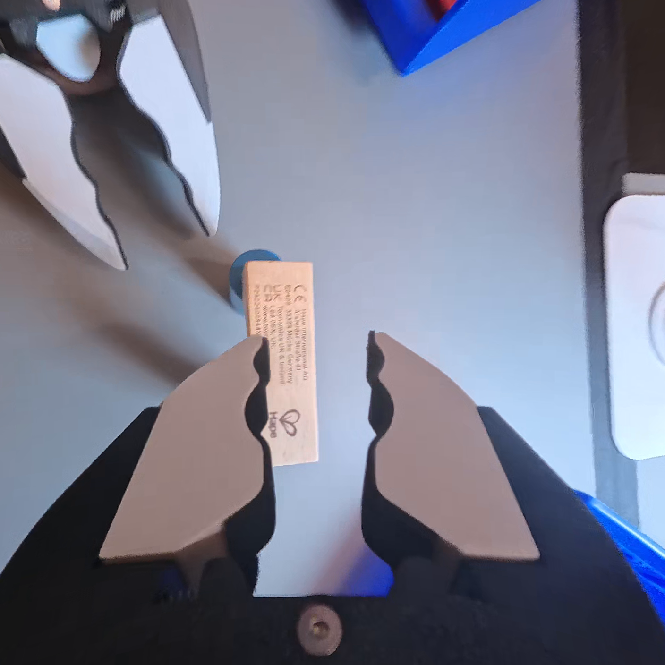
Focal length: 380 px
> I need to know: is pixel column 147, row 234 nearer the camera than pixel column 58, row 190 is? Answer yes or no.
no
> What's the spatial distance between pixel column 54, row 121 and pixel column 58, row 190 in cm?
3 cm
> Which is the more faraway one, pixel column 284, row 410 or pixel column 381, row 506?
pixel column 284, row 410
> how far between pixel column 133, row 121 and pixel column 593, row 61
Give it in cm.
36 cm
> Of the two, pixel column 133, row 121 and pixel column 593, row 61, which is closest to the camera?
pixel column 133, row 121
